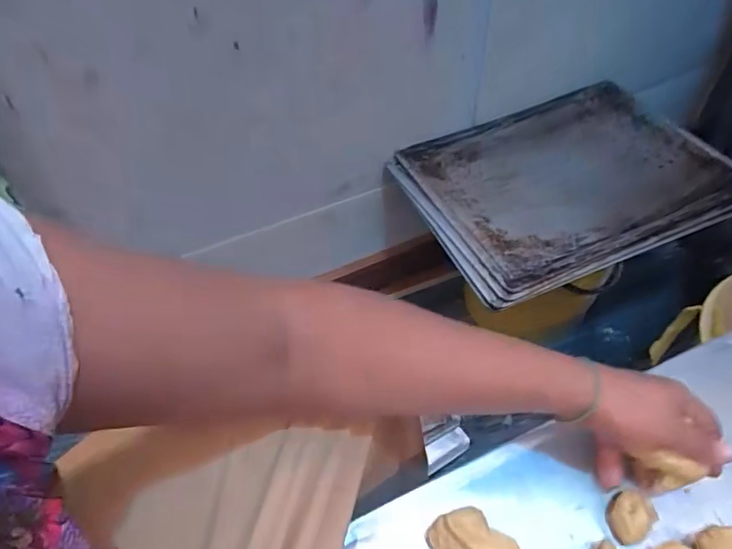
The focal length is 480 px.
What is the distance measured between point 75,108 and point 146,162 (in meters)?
0.208

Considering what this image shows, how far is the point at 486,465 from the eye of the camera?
40.8 cm

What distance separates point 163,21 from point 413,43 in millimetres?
339

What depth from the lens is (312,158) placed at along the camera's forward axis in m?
1.128

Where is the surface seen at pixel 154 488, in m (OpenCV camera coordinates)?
(-0.158, 0.160, 0.367)

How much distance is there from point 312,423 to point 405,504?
0.372 ft

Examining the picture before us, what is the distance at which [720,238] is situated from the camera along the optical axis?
31.81 inches

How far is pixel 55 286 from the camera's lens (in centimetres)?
19.7

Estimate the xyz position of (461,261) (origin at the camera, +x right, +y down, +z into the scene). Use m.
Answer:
(0.126, -0.017, 0.626)

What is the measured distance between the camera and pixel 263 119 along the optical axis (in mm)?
959

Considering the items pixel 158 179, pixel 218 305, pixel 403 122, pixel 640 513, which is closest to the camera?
pixel 218 305

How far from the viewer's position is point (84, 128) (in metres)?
0.957

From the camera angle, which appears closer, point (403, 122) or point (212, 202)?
point (403, 122)

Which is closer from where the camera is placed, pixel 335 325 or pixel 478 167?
pixel 335 325

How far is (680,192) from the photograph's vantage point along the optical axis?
664 millimetres

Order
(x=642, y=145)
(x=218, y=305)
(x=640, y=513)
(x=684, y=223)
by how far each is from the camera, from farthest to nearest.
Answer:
(x=642, y=145) > (x=684, y=223) > (x=640, y=513) > (x=218, y=305)

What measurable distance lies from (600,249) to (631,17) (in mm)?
474

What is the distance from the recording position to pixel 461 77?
822 millimetres

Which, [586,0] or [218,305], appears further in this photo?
[586,0]

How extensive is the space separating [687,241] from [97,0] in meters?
0.983

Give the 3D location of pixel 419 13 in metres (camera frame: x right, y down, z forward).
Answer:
(0.069, -0.336, 0.618)

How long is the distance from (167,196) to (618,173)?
0.949 meters

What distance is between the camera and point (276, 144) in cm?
104.3
